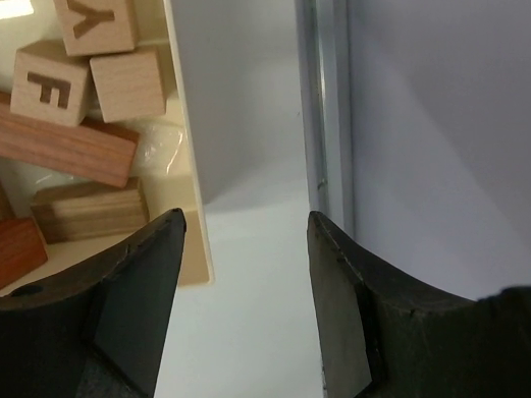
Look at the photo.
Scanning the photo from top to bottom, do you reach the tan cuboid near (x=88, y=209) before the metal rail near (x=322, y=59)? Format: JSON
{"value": "no"}
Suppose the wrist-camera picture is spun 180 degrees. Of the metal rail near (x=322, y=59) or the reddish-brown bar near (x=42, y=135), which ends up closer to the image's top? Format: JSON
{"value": "the reddish-brown bar"}
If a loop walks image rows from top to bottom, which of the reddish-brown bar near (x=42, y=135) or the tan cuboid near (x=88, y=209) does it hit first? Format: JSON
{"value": "the reddish-brown bar"}
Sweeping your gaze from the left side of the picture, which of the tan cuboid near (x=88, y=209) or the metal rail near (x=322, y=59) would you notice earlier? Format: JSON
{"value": "the tan cuboid"}
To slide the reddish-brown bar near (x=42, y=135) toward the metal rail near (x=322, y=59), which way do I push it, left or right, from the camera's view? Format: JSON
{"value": "right"}
